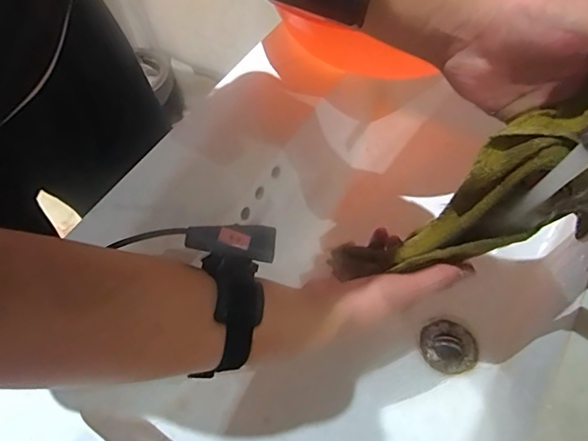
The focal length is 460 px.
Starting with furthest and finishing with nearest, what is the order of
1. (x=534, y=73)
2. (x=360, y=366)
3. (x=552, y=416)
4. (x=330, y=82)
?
(x=330, y=82) > (x=360, y=366) > (x=552, y=416) > (x=534, y=73)

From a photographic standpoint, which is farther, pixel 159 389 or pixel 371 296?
pixel 159 389

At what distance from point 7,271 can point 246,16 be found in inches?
42.62

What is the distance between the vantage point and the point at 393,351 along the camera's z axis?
52.0cm

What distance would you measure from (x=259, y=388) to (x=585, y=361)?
0.303 metres

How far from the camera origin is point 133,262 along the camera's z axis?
0.320 meters

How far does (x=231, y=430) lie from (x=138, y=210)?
0.233m

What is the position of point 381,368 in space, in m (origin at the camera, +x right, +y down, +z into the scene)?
(0.097, 0.165, 0.507)

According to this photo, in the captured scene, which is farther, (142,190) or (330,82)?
(330,82)

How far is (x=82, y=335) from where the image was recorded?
10.56 inches

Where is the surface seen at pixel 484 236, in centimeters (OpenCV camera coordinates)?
(15.4, 1.3, 36.7)

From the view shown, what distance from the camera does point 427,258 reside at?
0.401 metres

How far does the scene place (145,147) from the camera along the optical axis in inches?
23.48

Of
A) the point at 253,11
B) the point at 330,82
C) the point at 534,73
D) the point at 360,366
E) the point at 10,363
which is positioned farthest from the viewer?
the point at 253,11

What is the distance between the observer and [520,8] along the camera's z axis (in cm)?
28.1

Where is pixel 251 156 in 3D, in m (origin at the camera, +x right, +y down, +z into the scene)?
(-0.046, -0.070, 0.498)

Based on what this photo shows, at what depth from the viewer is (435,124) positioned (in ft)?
2.007

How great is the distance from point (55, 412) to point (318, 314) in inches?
8.76

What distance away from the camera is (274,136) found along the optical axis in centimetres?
52.9

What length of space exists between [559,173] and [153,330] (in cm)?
29.0

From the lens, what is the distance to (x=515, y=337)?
20.11 inches

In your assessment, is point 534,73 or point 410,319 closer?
point 534,73

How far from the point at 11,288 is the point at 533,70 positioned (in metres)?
0.350
